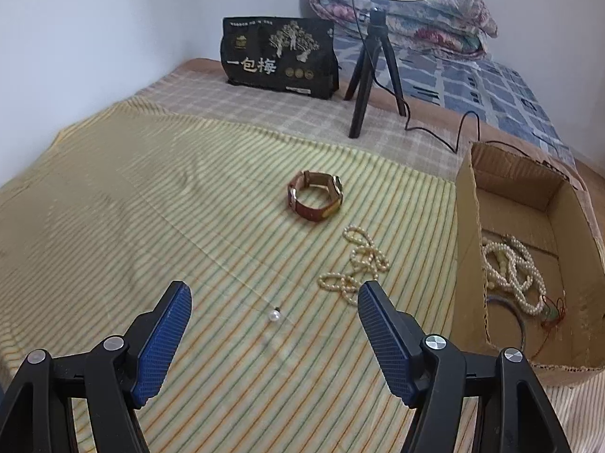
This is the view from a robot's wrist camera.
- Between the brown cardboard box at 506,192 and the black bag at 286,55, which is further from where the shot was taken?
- the black bag
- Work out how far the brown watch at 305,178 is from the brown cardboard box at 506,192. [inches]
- 10.5 in
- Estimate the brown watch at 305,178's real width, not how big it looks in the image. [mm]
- 55 mm
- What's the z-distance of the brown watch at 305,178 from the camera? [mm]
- 311 mm
